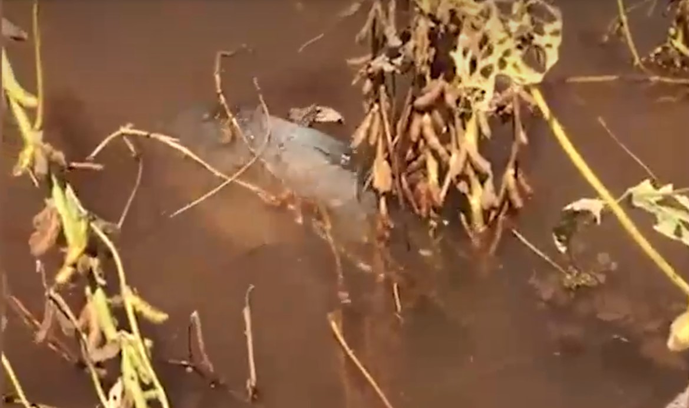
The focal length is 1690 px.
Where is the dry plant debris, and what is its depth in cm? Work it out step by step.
Position in the image: (315, 115)
Opposite edges: (287, 114), (343, 118)
Span in pixels = √((343 − 287)² + (118 − 114)²) = 56 px
True span ≈ 5.7 cm
Depth = focal length × true span ÷ span in pixels = 1690 × 5.7 ÷ 56 = 172.0 cm
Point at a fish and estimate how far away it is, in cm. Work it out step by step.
Position in the image: (286, 161)
Opposite edges: (183, 111), (375, 207)
Span in pixels = √((375 − 183)² + (207 − 111)²) = 215 px
True span ≈ 21.3 cm
Depth = focal length × true span ÷ span in pixels = 1690 × 21.3 ÷ 215 = 167.4 cm
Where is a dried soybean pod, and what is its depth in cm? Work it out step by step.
Position in the image: (432, 138)
Opposite edges: (423, 115), (445, 162)
Span in pixels = √((445 − 423)² + (162 − 115)²) = 52 px
True span ≈ 5.0 cm
Depth = focal length × true span ÷ span in pixels = 1690 × 5.0 ÷ 52 = 162.5 cm
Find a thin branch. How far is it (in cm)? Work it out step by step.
Position in the image: (244, 167)
Opposite edges: (171, 217), (269, 112)
Span in pixels = √((269 − 171)² + (217 − 112)²) = 144 px
True span ≈ 14.2 cm
Depth = focal length × true span ÷ span in pixels = 1690 × 14.2 ÷ 144 = 166.7 cm
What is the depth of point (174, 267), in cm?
163.0
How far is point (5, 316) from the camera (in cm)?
161.4
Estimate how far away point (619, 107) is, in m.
1.69
